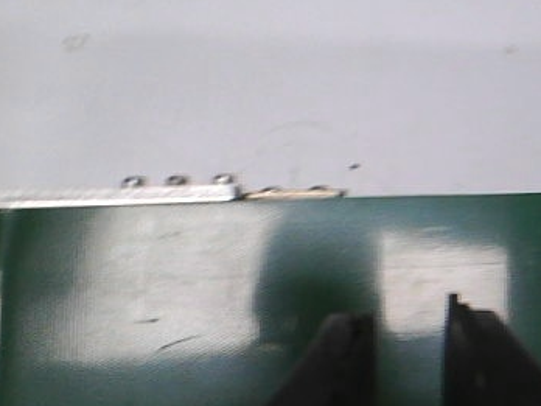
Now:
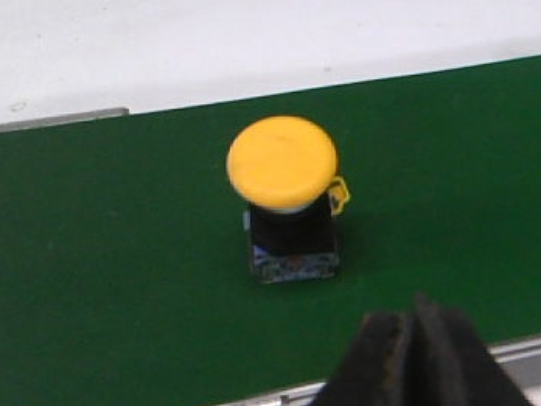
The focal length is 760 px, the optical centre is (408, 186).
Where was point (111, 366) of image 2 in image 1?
out of view
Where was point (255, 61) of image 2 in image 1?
[410, 19]
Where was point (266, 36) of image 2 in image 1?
out of view
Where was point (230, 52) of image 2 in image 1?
out of view
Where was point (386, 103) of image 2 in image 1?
out of view
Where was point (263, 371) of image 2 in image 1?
out of view
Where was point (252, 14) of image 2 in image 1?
out of view
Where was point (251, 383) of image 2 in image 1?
out of view
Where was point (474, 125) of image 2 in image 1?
out of view
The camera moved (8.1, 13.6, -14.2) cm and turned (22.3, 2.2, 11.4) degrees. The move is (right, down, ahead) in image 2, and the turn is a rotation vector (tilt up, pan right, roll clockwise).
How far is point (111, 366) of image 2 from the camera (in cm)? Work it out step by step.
In image 1: out of view, so can't triangulate
Estimated depth ~ 29.7 cm
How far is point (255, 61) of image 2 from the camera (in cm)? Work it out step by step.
In image 1: (410, 19)
Lens distortion: small
Without the rotation = (410, 19) rotated by (-22.3, -2.2, -11.4) degrees = (377, 323)
Shift in y = 323 - 61 = 262 px
Pixels from centre = 323 - 186 = 137 px
Depth = (focal length * move down - pixels from centre * move ahead) / shift = (760 * 13.6 - 137 * (-14.2)) / 262 = (10336 - (-1945.4)) / 262 = 12281.4 / 262 = 46.9 cm
